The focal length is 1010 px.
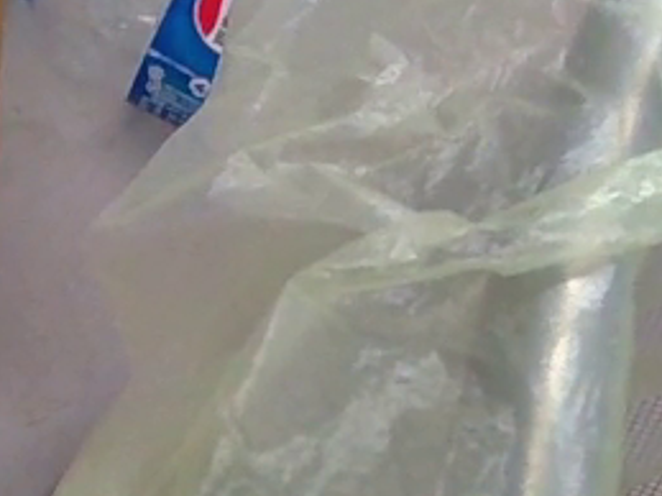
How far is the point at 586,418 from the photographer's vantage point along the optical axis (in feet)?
0.238

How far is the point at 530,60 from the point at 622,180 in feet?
0.049

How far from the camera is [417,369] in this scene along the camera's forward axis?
7.8 cm

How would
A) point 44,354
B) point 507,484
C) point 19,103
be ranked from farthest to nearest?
point 19,103, point 44,354, point 507,484

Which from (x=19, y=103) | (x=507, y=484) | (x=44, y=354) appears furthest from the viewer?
(x=19, y=103)

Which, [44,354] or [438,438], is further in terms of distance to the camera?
[44,354]

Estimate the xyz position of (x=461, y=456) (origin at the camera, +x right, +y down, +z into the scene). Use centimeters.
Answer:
(1.0, 1.6, 7.4)

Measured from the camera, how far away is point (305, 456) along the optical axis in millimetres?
77

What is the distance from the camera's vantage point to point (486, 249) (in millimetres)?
80

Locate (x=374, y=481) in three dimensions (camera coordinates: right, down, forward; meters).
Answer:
(0.003, 0.018, 0.075)

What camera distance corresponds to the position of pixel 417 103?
0.295ft

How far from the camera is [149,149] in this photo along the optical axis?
37.5 centimetres

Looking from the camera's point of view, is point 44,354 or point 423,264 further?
point 44,354

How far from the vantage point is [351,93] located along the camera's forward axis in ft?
0.305

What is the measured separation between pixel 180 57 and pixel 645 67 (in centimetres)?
26.9

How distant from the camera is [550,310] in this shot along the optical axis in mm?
76

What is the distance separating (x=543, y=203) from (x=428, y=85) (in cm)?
1.7

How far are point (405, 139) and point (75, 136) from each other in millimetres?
292

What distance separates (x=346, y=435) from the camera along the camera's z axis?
0.077 meters

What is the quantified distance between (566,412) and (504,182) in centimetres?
2.0

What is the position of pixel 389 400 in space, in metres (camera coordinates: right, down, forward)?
(0.005, 0.012, 0.078)

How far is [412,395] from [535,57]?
0.032 metres
